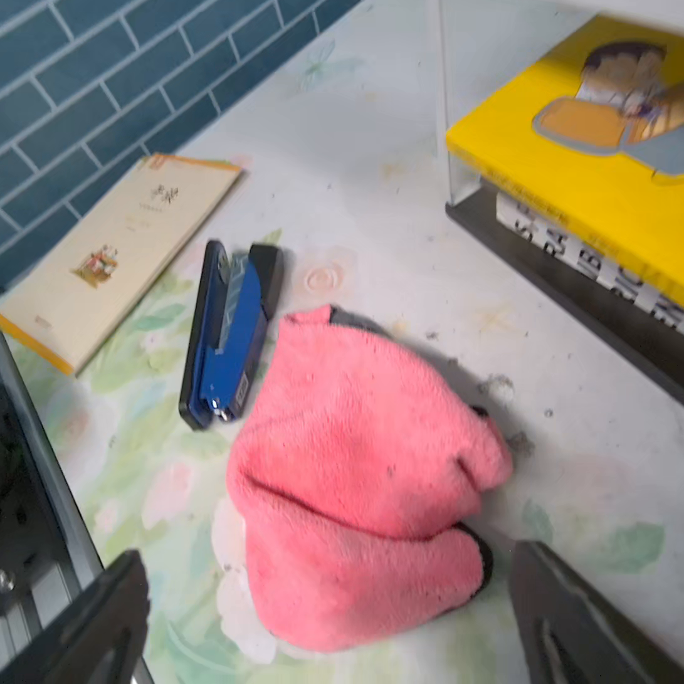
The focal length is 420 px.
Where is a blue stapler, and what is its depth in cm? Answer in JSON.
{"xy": [242, 283], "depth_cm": 33.6}
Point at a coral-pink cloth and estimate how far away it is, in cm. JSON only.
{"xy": [367, 457], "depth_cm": 21.7}
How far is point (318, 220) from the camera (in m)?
0.40
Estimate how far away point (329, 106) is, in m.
0.51
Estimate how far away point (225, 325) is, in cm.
31.8
